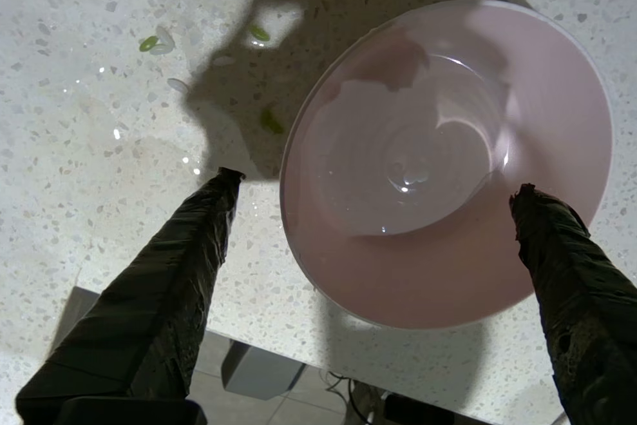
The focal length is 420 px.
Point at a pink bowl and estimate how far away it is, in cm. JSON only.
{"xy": [536, 119], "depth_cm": 16.6}
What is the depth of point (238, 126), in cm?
18.3
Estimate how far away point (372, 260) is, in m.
0.189
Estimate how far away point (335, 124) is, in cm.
17.7
